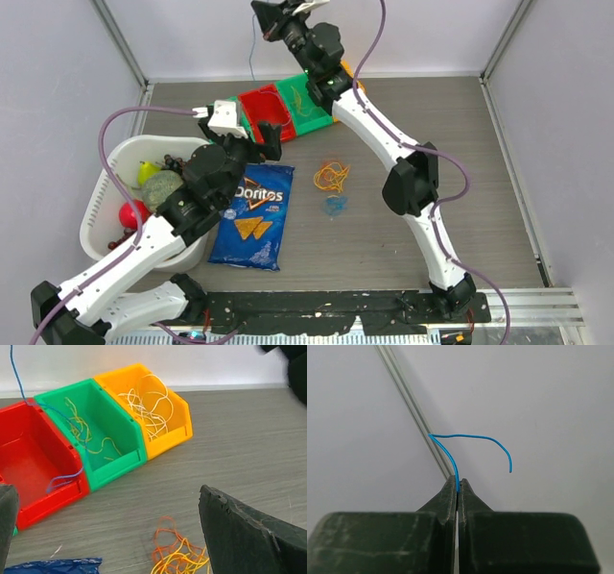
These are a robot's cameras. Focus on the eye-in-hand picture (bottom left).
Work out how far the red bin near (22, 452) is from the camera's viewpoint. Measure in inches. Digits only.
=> 21.3
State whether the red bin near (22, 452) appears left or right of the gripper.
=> left
